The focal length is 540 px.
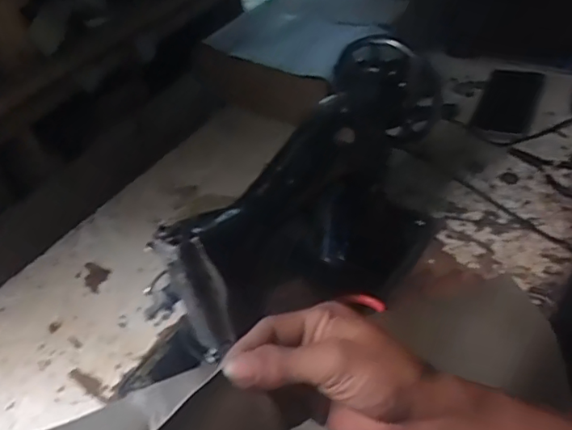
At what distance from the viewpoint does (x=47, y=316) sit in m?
0.632

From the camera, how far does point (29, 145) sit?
76.5 centimetres

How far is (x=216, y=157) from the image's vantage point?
787mm

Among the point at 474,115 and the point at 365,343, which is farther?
the point at 474,115

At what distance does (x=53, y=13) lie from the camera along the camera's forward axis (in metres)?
0.784

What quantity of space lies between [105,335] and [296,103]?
42.6 cm

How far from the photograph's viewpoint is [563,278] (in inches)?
22.70

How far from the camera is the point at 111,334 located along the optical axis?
1.970 ft

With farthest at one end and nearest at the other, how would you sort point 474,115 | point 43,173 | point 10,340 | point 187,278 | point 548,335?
1. point 474,115
2. point 43,173
3. point 10,340
4. point 548,335
5. point 187,278

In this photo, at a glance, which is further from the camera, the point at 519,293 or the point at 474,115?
the point at 474,115

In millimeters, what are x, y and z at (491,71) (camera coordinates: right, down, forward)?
(327, -228, 859)

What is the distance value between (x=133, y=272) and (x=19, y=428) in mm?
204

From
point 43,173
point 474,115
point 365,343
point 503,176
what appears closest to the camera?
point 365,343

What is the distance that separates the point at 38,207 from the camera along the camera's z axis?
0.806 metres

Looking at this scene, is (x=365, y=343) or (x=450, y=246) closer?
(x=365, y=343)

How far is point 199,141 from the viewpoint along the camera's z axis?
2.644ft

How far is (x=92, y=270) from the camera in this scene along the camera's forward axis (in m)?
0.680

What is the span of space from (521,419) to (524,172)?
0.432 m

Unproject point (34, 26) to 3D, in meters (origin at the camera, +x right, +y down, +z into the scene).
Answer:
(-0.351, -0.263, 0.753)

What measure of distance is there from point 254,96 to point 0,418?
0.548m

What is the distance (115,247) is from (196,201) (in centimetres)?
12.6

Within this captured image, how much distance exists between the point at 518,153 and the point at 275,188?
1.315 feet

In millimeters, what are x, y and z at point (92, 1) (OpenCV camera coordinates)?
(-320, -354, 893)
